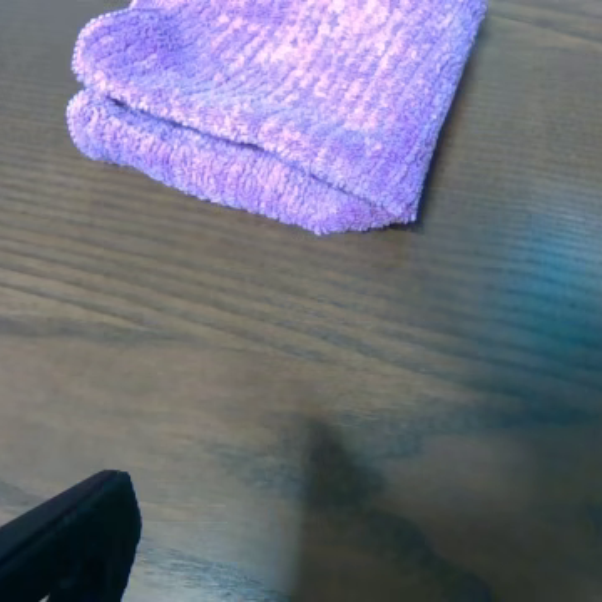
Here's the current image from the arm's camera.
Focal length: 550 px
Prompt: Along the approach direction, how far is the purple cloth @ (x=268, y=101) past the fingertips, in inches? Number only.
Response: 6.2

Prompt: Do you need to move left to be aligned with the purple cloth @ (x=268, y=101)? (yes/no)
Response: yes

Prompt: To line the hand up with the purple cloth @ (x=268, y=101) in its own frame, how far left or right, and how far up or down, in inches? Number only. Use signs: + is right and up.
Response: (-1.7, 1.9)

